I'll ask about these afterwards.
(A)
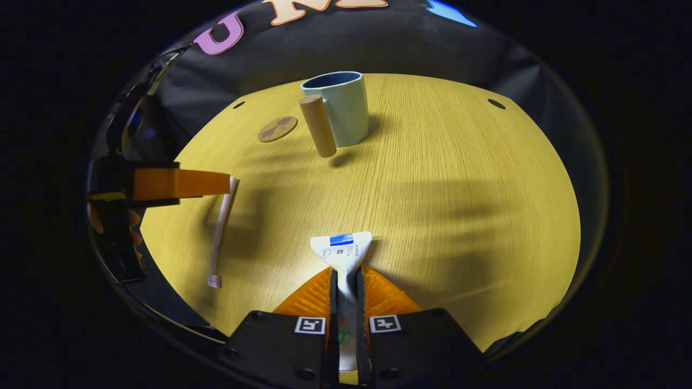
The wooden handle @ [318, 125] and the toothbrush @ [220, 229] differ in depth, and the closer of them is the wooden handle.
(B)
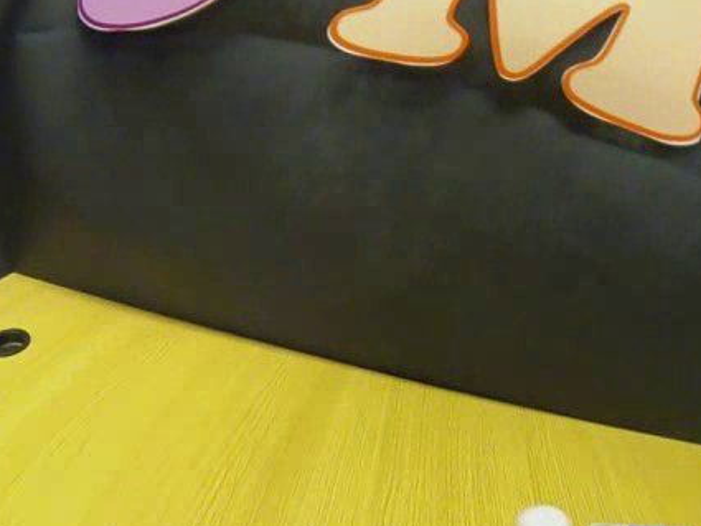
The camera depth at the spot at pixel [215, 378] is forty-eight centimetres.
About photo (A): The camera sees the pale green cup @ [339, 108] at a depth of seventeen centimetres.
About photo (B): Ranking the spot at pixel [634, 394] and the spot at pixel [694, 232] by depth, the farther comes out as the spot at pixel [634, 394].
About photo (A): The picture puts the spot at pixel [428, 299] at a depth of twelve centimetres.
